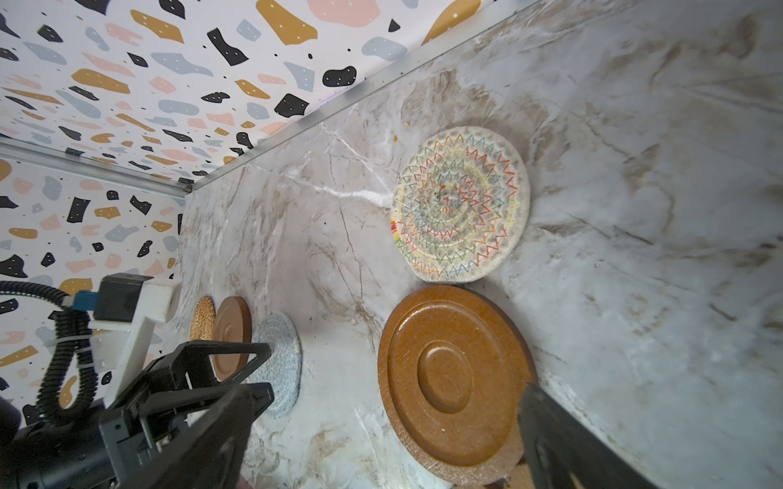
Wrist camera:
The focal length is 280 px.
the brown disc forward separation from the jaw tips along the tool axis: 0.060 m
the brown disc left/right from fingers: right by 0.046 m
